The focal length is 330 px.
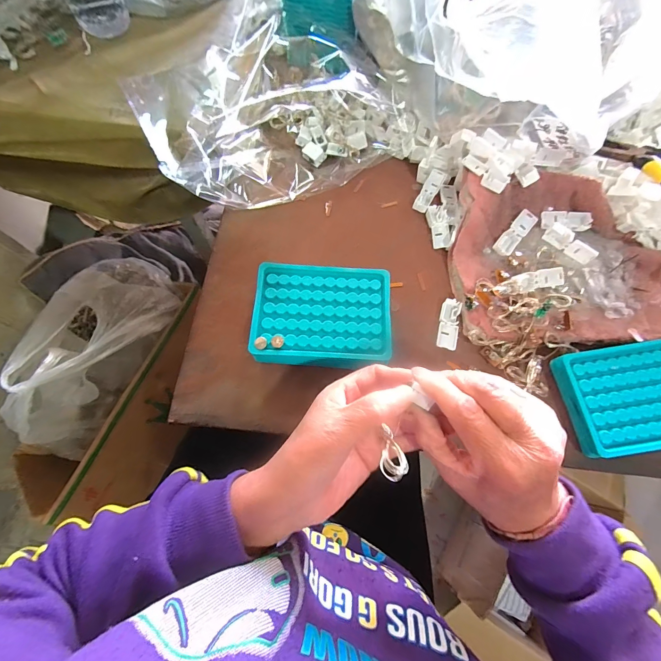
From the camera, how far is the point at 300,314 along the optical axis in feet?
1.07

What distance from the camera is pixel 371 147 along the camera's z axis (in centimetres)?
44.1

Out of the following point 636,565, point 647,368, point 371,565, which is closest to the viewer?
point 636,565

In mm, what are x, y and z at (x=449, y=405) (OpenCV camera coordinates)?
(69, 43, 194)

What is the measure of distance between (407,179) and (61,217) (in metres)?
1.13

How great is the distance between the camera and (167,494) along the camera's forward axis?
9.46 inches

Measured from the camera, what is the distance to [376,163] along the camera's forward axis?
43.3 cm

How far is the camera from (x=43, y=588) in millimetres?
213

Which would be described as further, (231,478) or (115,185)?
(115,185)

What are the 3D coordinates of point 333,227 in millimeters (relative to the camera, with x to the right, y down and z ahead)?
(4, -125, 403)

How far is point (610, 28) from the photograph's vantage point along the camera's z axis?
1.169 ft

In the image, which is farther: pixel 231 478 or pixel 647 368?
pixel 647 368

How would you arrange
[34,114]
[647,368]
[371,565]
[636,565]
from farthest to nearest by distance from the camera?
[34,114], [647,368], [371,565], [636,565]

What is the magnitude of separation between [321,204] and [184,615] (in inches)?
15.34

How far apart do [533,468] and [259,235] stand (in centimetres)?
33.1

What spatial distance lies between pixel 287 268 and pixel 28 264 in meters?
0.70

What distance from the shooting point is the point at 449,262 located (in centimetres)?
38.4

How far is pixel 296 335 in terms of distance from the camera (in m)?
0.32

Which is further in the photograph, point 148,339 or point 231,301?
point 148,339

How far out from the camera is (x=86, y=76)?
0.43 m

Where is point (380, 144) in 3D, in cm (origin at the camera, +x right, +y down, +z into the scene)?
(6.6, -24.7, 44.1)

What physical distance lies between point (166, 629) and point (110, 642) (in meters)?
0.03

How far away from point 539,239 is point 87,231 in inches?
51.91
